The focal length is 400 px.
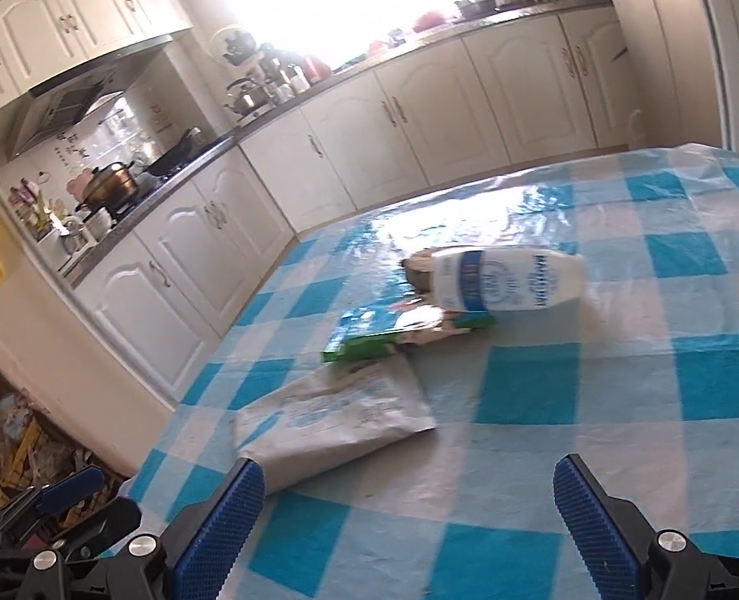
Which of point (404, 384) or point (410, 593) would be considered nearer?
point (410, 593)

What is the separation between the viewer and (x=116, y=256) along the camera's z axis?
1.280 m

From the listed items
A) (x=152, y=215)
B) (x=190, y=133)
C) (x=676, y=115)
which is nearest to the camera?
(x=676, y=115)

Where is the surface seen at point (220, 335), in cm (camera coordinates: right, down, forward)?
(-66.3, 14.2, 167.6)

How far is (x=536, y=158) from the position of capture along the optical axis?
158.9cm

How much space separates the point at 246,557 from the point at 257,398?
14.1cm

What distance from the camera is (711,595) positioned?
0.122 feet

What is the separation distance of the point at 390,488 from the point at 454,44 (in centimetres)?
167.8

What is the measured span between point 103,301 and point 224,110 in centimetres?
151.0

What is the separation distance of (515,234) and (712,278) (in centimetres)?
17.3

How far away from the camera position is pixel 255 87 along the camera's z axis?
1996mm

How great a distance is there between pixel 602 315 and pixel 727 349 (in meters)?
0.083

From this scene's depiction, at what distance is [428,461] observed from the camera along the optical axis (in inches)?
7.59

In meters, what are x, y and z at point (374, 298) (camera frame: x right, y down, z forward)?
(0.004, -0.001, 0.349)

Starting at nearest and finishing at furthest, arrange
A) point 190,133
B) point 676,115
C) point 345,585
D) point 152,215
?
point 345,585 → point 676,115 → point 152,215 → point 190,133

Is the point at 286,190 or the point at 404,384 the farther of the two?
the point at 286,190

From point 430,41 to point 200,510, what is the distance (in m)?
1.748

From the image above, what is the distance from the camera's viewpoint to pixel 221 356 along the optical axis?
0.409 metres

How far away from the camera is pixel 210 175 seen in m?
1.756

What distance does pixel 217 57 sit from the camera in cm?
200.1

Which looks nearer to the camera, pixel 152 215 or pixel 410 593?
pixel 410 593

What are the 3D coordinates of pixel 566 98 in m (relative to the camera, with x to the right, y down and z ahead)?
(0.782, -0.878, 1.355)

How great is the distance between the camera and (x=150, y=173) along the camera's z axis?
6.044 feet
